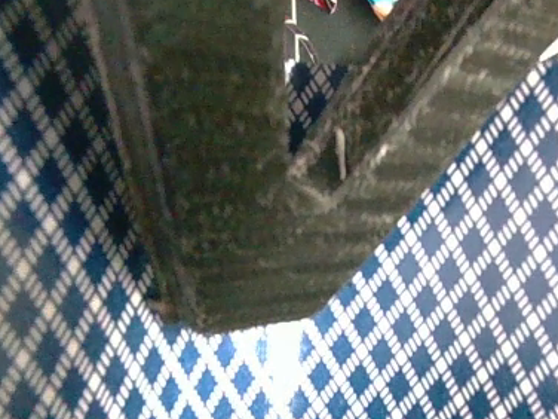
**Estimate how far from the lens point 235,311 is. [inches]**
About 2.1 in.

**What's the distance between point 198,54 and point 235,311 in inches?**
About 1.0 in.

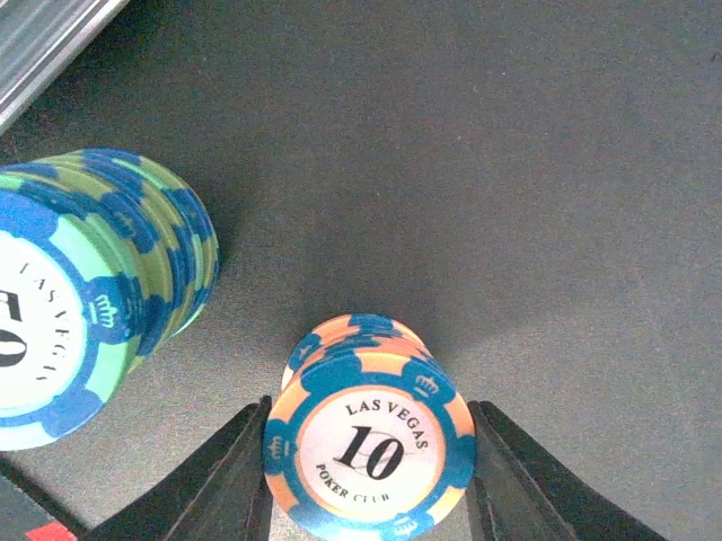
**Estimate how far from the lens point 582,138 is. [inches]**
About 4.2 in.

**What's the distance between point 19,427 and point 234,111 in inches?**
About 2.9 in.

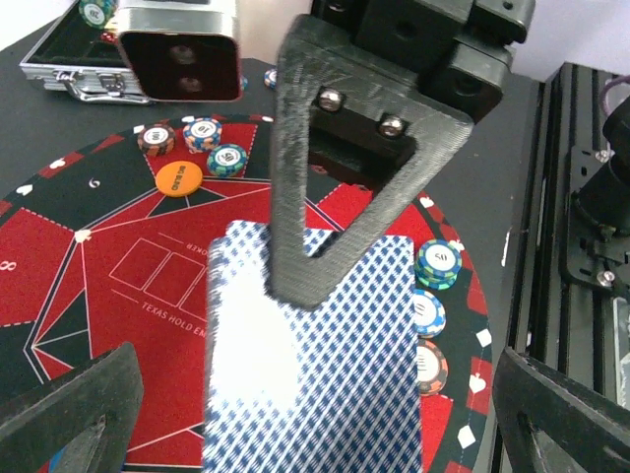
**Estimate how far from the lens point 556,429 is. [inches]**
About 2.8 in.

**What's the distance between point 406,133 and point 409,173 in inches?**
About 0.5 in.

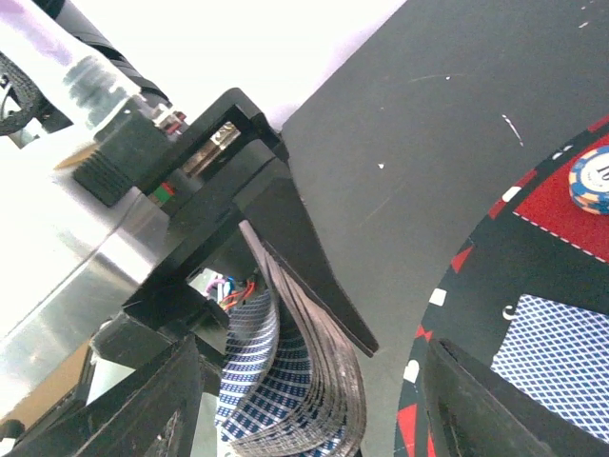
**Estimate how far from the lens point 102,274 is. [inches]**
About 2.4 in.

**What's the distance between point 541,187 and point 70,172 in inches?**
About 11.5 in.

